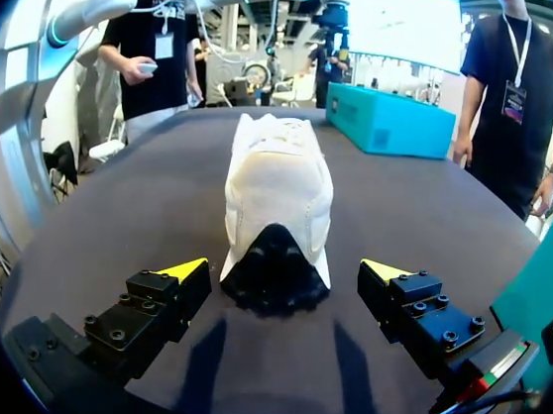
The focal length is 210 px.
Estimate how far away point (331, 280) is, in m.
0.173
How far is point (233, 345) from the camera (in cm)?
11.6
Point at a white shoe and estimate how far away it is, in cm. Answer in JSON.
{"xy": [278, 183], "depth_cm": 11.1}
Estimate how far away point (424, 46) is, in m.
0.982
